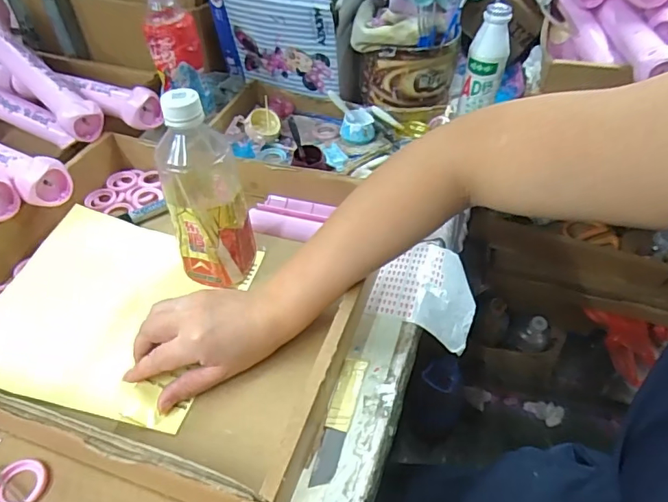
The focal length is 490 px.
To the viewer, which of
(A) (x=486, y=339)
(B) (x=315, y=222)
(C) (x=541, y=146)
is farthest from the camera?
(A) (x=486, y=339)

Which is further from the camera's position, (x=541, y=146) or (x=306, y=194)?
(x=306, y=194)

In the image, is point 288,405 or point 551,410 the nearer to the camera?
point 288,405

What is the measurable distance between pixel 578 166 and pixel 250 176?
0.38 metres

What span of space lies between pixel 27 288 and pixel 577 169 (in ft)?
1.59

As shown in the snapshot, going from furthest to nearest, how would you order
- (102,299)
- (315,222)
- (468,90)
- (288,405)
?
(468,90), (315,222), (102,299), (288,405)

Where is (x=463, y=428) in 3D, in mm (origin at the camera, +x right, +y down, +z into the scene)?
(286, 394, 1070)

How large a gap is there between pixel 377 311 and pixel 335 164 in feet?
0.72

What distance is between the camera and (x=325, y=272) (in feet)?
1.30

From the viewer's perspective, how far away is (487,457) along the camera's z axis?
1076 mm

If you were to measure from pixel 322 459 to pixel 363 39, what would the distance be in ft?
1.59

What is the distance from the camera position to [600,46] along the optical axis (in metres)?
0.67

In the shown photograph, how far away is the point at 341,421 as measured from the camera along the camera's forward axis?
0.38 metres

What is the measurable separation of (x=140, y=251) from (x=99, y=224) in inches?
2.27

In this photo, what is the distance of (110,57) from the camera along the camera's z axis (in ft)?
2.46

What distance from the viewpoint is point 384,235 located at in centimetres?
39.4

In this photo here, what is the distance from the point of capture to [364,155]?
2.081 ft

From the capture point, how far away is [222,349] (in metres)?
0.38

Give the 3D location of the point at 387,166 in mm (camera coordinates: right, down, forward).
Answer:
(43, -67, 397)

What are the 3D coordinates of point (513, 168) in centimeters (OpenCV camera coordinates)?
(11.8, -5.4, 32.7)

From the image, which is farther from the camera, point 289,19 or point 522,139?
point 289,19

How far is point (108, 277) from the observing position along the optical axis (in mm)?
488

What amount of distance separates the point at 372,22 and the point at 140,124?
0.31 meters
